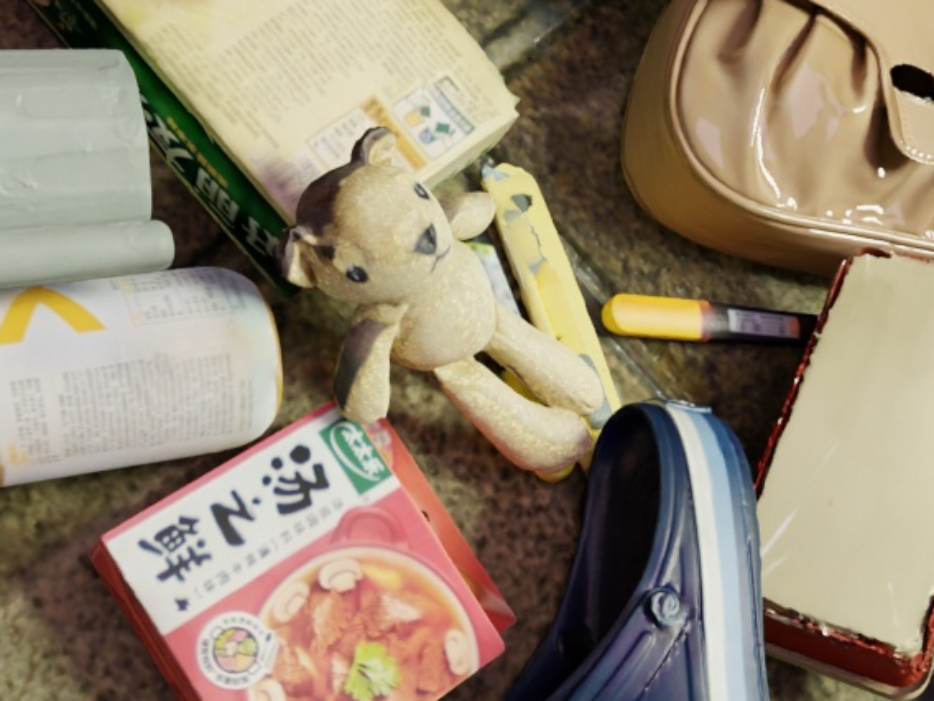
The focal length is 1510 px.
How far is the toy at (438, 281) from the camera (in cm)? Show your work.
Opposite edges: (358, 140), (560, 478)
Physical size ≈ 14.6 cm
Apparent size = √((560 - 358)² + (478 - 140)²) = 394 px
Distance from the camera = focal length × physical size / apparent size = 1510 × 14.6 / 394 = 56.0 cm
